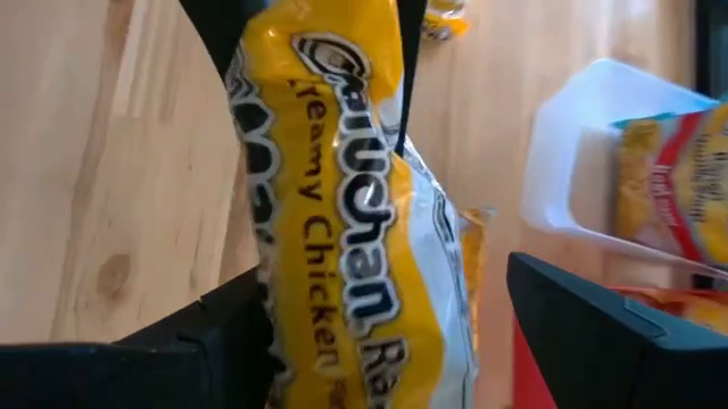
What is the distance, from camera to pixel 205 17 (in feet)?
0.29

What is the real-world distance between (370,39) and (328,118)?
0.02 metres

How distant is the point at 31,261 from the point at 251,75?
260 mm

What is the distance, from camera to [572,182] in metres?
0.32

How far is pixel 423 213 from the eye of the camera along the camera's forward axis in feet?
0.24

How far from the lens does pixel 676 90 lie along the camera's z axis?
0.930 ft

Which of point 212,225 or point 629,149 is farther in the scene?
point 629,149

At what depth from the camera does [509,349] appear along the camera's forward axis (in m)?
0.29

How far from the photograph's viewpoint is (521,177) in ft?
1.02

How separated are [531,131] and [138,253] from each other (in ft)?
1.04

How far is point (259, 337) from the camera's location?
78mm

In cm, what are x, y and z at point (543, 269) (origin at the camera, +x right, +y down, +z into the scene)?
(4.3, 1.6, 9.2)

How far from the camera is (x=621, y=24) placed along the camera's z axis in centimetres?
35.0

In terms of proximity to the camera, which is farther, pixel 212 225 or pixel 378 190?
pixel 212 225

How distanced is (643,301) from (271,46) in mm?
318

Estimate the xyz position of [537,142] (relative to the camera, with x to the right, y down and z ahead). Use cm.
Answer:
(14.3, -5.3, 31.7)

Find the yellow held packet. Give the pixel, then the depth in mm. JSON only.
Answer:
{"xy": [340, 216], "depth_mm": 67}

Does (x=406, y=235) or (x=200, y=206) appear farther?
(x=200, y=206)
